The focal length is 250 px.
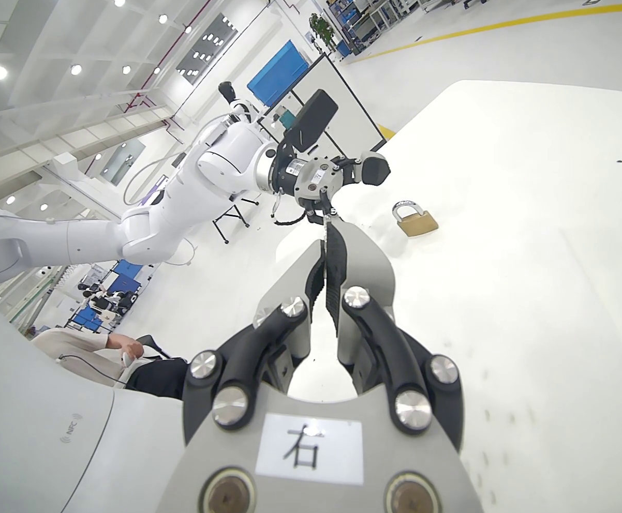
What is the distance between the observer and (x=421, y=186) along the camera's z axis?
39.5 cm

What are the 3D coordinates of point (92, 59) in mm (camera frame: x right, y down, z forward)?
(-3310, -2953, 3227)

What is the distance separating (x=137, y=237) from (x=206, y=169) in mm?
209

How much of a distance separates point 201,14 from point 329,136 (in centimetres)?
512.2

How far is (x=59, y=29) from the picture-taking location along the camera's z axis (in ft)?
8.006

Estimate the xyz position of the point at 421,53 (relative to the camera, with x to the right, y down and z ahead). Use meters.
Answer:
(1.421, -2.576, 2.871)

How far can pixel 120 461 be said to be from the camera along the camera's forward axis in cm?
32.3

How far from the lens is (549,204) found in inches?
9.29

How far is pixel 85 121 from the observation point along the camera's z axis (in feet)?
13.204

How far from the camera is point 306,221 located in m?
0.642

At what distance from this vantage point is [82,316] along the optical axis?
3827mm

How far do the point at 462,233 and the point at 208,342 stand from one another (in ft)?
8.034

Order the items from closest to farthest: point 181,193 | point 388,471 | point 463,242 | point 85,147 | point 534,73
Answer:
point 388,471, point 463,242, point 181,193, point 534,73, point 85,147

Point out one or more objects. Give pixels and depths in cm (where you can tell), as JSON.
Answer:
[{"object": "key", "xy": [325, 234]}, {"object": "lock", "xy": [415, 221], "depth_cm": 32.7}]

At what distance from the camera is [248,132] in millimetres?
357

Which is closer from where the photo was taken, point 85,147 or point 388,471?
point 388,471

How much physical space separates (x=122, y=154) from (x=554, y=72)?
6.450m

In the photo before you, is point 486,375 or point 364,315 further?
point 486,375
